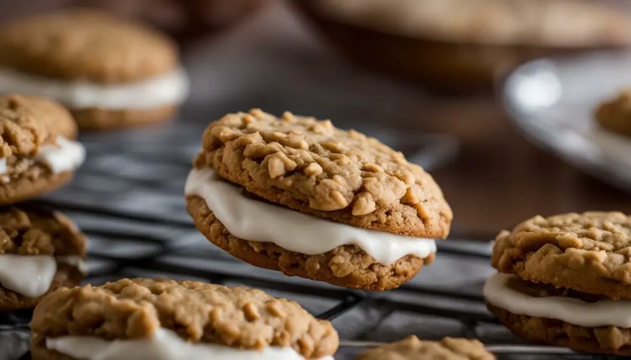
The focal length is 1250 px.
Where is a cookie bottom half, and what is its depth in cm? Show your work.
Pixel: (308, 266)
Edges: (196, 226), (408, 279)
Span in the image = √((408 - 196)² + (279 - 226)²) = 219 px
True span ≈ 6.2 cm
Distance from the camera = focal length · true span / span in the image = 1250 · 6.2 / 219 = 35.4 cm
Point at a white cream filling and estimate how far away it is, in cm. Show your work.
Pixel: (296, 223)
Edges: (186, 193), (434, 252)
Span in the image = √((434 - 186)² + (252 - 193)²) = 255 px
True span ≈ 7.2 cm
Distance from the camera = focal length · true span / span in the image = 1250 · 7.2 / 255 = 35.3 cm
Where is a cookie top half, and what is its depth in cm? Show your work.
Pixel: (325, 172)
Edges: (204, 132), (450, 213)
Span in the image = √((450 - 204)² + (213 - 132)²) = 259 px
True span ≈ 7.3 cm
Distance from the camera = focal length · true span / span in the image = 1250 · 7.3 / 259 = 35.2 cm
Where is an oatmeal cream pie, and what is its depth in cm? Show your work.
Pixel: (314, 200)
Edges: (195, 166), (445, 236)
Span in the image = √((445 - 195)² + (236 - 166)²) = 260 px
True span ≈ 7.3 cm
Distance from the camera = focal length · true span / span in the image = 1250 · 7.3 / 260 = 35.1 cm
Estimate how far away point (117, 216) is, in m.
0.428
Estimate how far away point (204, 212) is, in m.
0.363
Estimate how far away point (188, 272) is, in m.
0.391
